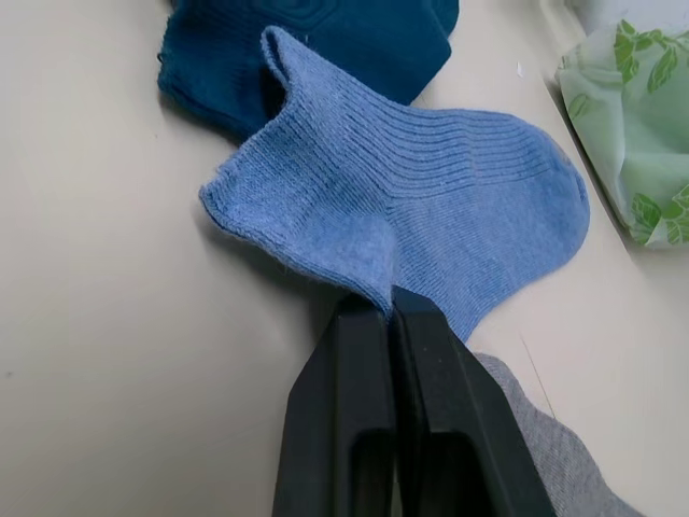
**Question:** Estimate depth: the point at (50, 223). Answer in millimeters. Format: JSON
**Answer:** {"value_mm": 73}

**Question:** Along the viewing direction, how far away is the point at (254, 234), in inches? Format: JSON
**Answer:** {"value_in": 3.5}

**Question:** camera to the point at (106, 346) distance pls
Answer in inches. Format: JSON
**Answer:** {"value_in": 2.8}

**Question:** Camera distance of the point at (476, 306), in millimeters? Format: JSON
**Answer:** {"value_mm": 137}

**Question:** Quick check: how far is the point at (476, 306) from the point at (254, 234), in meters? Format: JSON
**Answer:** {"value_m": 0.082}

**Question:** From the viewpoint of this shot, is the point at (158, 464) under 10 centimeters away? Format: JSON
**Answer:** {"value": true}

